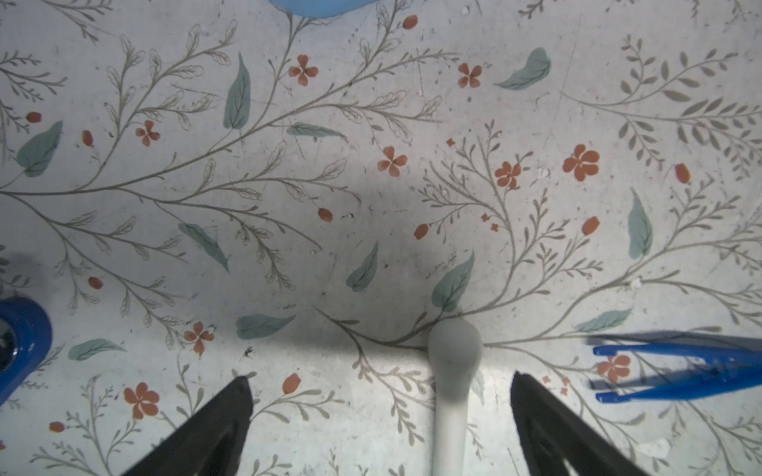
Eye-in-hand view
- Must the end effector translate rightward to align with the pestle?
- Yes
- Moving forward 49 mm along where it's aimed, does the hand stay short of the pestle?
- No
